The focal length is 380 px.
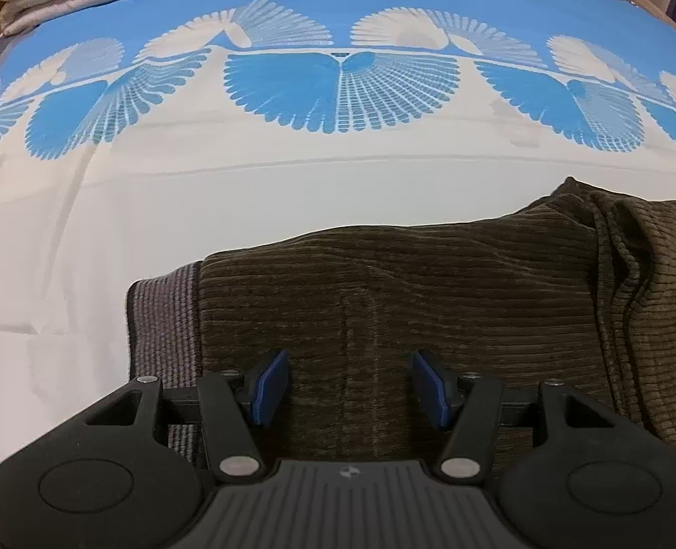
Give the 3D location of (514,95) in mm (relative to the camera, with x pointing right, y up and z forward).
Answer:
(200, 204, 360)

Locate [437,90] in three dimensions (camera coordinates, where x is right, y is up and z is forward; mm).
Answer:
(105, 195, 355)

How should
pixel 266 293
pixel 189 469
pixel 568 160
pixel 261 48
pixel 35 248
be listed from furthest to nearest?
1. pixel 261 48
2. pixel 568 160
3. pixel 35 248
4. pixel 266 293
5. pixel 189 469

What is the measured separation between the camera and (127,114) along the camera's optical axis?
0.334 metres

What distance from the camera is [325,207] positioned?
28.0cm

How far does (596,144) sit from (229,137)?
15.35 inches

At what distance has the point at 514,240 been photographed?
0.209 metres

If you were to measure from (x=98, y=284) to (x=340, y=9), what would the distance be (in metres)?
0.481

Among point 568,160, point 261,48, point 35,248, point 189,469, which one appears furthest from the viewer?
point 261,48

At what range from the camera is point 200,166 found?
0.298 m

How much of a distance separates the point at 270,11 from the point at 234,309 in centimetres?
48.3

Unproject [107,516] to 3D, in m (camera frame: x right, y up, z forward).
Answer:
(-0.040, -0.041, 0.045)

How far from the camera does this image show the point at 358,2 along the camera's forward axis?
1.525 ft

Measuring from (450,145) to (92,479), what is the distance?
339 millimetres

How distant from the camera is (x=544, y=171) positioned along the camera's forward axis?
30.4cm

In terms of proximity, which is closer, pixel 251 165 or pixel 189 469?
pixel 189 469

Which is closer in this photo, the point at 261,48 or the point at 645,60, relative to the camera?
the point at 261,48

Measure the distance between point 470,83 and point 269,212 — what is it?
27.6 centimetres

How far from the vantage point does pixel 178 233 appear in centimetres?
26.6

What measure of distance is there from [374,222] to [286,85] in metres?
0.193

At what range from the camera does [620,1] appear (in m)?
0.689

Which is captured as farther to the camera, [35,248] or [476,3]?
[476,3]

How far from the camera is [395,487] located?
59mm
